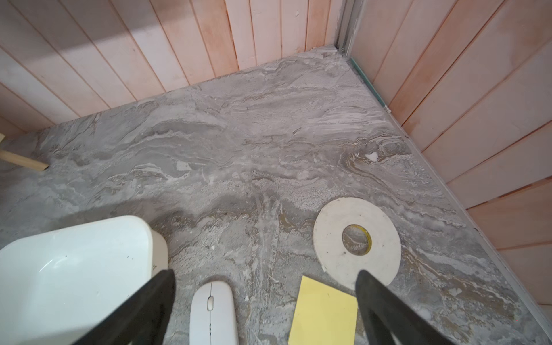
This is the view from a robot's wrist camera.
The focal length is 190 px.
For a straight-on approach to the yellow notepad, shift the end effector 7.7 cm right and 18.5 cm down.
The side-to-side move that centers the gripper on the tape roll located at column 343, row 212 is 12.3 cm right.
To be aimed dead at the white mouse, I should move in my camera view down.
Compared with the jaws, the white mouse is off to the left.
